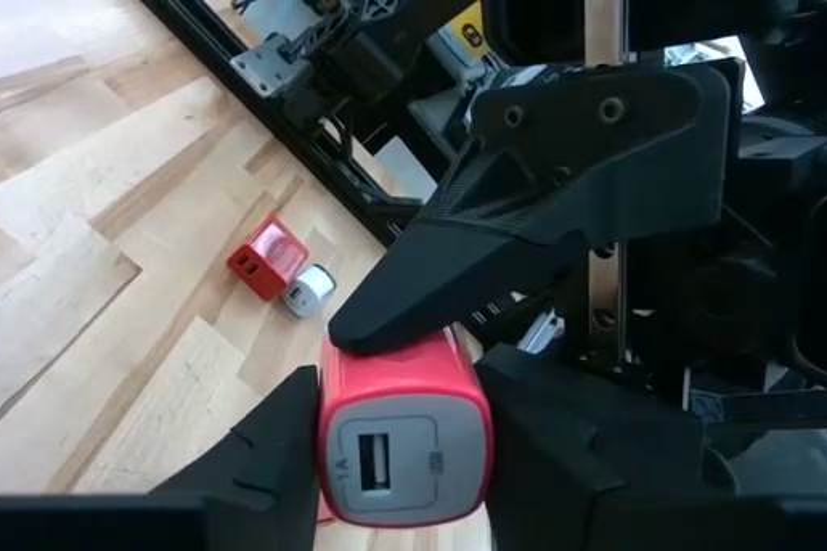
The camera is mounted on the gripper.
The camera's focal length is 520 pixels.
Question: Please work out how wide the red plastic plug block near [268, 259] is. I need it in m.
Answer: 0.056 meters

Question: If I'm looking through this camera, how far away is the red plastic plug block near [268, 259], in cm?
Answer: 39.1 centimeters

